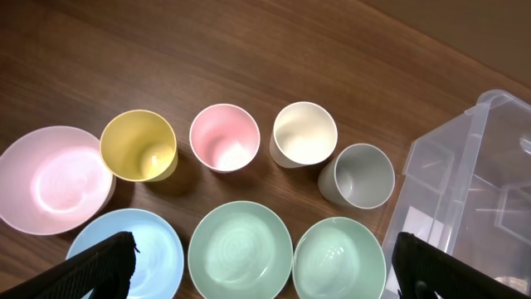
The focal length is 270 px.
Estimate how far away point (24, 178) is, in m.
0.323
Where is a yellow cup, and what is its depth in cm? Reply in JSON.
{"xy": [138, 141], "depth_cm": 33.9}
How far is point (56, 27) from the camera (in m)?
0.380
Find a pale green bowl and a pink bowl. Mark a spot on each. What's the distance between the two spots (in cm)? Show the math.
Pale green bowl: at (241, 250), depth ≈ 34.8 cm
Pink bowl: at (56, 177), depth ≈ 33.3 cm
Difference across the image ≈ 24.9 cm
Depth difference = 34.8 - 33.3 = 1.5 cm
Straight-line distance = sqrt(difference across the image^2 + depth difference^2) = sqrt(24.9^2 + 1.5^2) = 24.9 cm
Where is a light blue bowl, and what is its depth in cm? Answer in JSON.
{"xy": [158, 276], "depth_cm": 32.5}
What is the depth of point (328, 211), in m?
0.380
